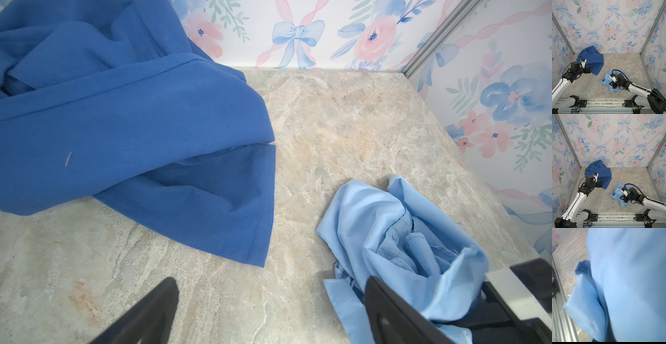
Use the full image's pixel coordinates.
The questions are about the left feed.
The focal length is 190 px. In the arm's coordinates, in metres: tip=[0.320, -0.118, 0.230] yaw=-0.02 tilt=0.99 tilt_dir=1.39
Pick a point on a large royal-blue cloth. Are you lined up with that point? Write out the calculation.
Large royal-blue cloth: at (134, 118)
Going straight down, the gripper lands at: (234, 290)
Error right in the image ~ -0.156 m
Error up in the image ~ 0.190 m
Image right, in the arm's axes = (cos(yaw), sin(yaw)) = (cos(-0.02), sin(-0.02)) = (1.000, -0.020)
Image up, in the arm's axes = (-sin(yaw), cos(yaw)) = (0.020, 1.000)
Move = error right * image right + error up * image up = -0.156 * (1.000, -0.020) + 0.190 * (0.020, 1.000) = (-0.152, 0.193) m
New position = tip + move = (0.320, -0.118) + (-0.152, 0.193) = (0.168, 0.075) m
Distance to move = sqrt((-0.152)**2 + 0.193**2) = 0.246 m
Lined up (within 0.02 m)? 0.246 >= 0.02, so no
